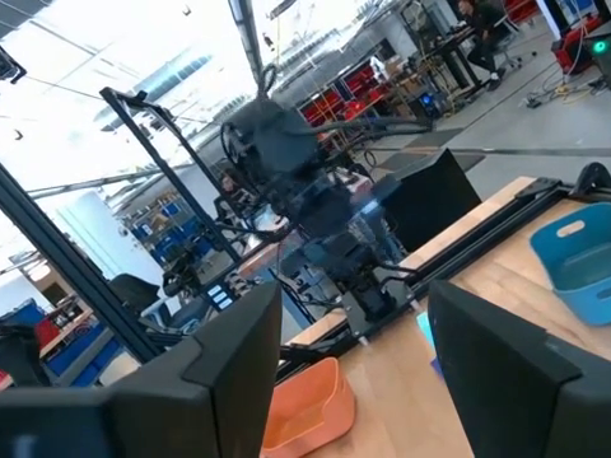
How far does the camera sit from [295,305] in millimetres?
2055

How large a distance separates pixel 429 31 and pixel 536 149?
281.2 cm

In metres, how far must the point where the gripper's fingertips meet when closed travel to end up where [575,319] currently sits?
0.447

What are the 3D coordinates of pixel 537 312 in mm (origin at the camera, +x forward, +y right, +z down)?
(493, 286, 103)

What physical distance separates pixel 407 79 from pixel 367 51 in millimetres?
652

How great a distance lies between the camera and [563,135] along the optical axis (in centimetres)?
299.6

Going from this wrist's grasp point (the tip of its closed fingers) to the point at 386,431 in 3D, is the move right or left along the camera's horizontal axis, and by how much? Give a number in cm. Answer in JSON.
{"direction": "right", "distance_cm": 8.3}

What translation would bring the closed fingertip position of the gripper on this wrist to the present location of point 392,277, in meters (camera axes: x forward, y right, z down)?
(0.612, 0.139, 0.069)

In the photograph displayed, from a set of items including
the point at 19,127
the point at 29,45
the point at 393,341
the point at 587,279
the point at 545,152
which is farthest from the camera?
the point at 19,127

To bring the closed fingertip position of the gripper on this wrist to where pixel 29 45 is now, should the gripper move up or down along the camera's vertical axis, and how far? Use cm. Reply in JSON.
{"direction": "up", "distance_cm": 146.0}

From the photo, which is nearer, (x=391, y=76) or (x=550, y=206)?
(x=550, y=206)

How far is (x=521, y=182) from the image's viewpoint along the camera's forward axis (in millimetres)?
815

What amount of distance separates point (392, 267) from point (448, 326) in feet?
2.163

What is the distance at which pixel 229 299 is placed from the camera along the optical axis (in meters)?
2.058

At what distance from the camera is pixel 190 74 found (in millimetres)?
4792

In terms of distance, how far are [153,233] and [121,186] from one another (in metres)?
0.636

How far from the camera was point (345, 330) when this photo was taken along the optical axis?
2.451 ft

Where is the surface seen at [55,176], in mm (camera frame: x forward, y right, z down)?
(4436, -2639, -559)

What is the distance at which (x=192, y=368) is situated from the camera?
62mm

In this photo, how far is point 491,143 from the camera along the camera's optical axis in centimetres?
390.8

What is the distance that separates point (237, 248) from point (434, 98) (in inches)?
165.83

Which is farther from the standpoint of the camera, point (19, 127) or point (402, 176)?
point (19, 127)

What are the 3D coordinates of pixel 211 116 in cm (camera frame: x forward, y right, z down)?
(492.2, -110.3, -133.8)

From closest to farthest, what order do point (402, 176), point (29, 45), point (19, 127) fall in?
1. point (402, 176)
2. point (29, 45)
3. point (19, 127)

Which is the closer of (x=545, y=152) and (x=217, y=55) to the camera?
(x=545, y=152)

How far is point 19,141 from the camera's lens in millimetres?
4068

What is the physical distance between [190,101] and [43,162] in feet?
5.464
